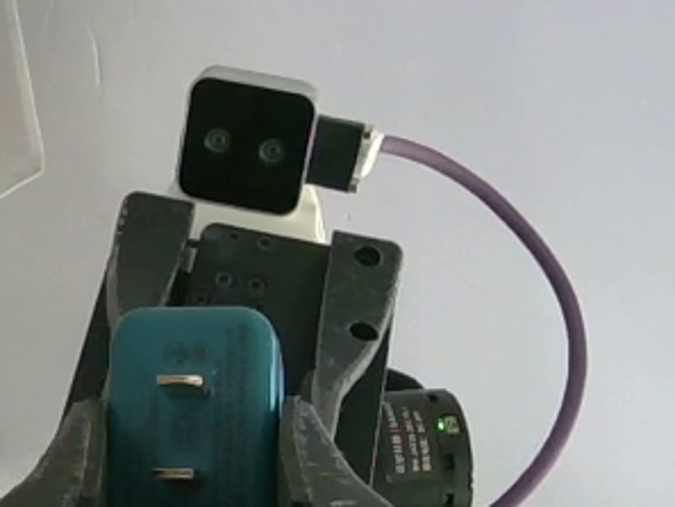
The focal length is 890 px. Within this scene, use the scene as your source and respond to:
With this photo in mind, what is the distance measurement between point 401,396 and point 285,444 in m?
0.22

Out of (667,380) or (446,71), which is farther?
(667,380)

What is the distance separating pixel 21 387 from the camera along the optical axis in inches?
31.03

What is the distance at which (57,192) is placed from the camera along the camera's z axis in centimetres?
78.0

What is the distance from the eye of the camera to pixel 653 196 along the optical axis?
83.6cm

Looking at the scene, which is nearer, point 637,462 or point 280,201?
point 280,201

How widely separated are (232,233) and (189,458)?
145 millimetres

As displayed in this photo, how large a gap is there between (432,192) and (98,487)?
72.3 cm

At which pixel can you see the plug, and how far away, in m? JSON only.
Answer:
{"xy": [194, 439], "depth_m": 0.133}

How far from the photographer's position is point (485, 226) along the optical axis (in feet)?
2.70

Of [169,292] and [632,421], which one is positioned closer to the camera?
[169,292]

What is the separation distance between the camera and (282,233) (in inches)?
11.68

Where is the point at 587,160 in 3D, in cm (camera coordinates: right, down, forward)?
(21.6, -8.0, 82.8)

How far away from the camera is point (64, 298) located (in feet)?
2.58

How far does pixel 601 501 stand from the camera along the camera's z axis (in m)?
0.88

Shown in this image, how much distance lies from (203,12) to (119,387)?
27.39 inches

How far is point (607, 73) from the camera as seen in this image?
82.1 centimetres

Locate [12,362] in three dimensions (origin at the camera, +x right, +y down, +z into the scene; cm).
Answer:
(-29.9, 10.0, 78.4)
